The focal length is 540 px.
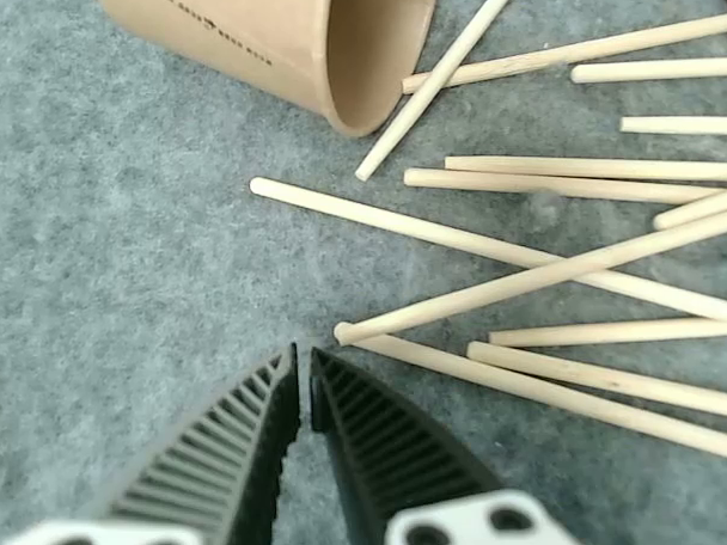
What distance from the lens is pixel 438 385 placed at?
5.42 inches

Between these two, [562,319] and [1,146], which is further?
[1,146]

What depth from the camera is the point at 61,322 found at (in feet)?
0.515

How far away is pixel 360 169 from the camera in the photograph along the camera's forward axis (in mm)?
151

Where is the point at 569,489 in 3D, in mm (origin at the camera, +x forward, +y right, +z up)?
(131, 50, -52)

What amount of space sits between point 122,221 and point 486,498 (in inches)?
5.24

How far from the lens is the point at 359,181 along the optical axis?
0.506ft

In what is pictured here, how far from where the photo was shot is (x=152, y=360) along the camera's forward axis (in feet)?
0.496

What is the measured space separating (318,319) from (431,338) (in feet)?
0.101

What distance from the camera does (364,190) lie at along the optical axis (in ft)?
0.499

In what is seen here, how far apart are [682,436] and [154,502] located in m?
0.117

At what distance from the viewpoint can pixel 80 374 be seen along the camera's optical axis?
15.3cm

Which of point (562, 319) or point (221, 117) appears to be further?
point (221, 117)

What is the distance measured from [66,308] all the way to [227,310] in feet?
0.162

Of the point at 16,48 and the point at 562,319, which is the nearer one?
the point at 562,319

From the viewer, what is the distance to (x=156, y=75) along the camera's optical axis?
17.2 centimetres

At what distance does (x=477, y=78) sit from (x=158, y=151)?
0.098 metres

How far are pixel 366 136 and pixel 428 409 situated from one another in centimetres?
7.9

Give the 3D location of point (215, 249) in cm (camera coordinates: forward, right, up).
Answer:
(15.6, -4.3, 0.7)

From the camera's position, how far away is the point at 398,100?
16.0 centimetres

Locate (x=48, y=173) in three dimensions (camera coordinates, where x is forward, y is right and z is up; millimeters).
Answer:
(169, -99, 31)
